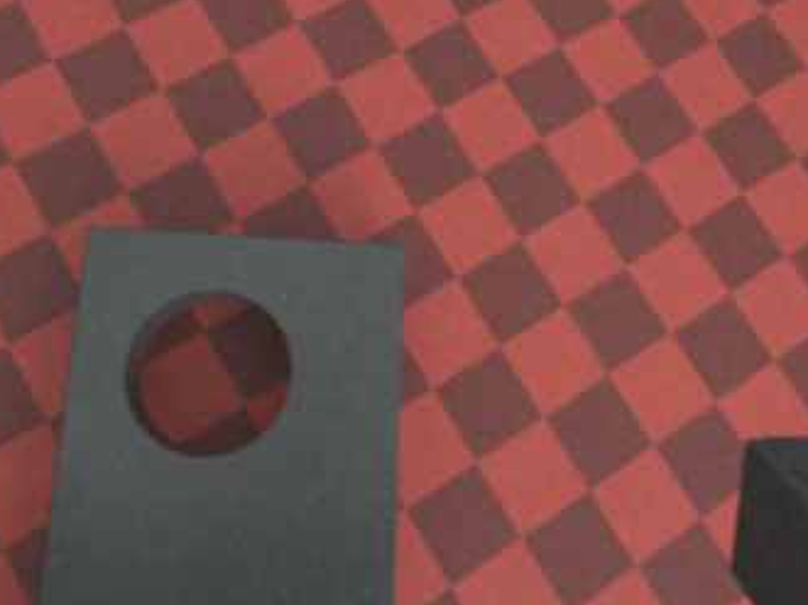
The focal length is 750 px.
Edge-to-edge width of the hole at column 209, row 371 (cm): 2.7
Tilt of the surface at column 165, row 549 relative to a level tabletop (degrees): 0
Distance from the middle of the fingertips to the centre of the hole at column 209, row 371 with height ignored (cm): 2.5
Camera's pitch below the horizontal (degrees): 79
